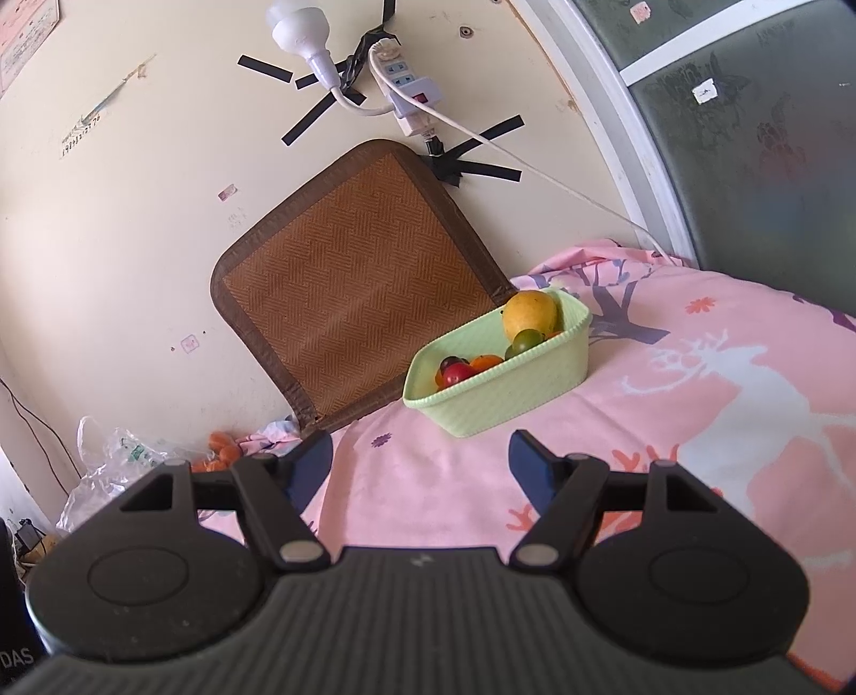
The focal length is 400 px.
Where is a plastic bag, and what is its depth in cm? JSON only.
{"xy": [123, 459], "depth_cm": 54.4}
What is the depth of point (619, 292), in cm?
40.8
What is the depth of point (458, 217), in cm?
55.4
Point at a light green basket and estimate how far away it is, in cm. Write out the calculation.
Pixel: (548, 370)
Edge pixels: (412, 408), (590, 322)
Apparent span = √((590 - 412)² + (408 - 322)²) = 198 px
Physical span ≈ 15.6 cm
Depth = focal length · physical span / apparent span = 400 · 15.6 / 198 = 31.5 cm
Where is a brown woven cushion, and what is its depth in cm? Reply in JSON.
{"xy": [369, 264], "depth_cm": 57.1}
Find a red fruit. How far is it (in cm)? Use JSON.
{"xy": [450, 372], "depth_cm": 35.6}
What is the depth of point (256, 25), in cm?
47.2
